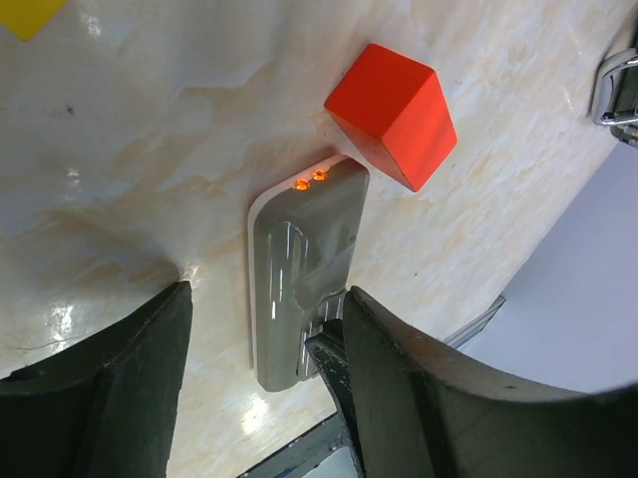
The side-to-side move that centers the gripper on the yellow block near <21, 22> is 0.037 m left.
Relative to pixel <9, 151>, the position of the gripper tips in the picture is lower.
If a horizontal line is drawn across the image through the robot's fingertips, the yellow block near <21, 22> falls above it.
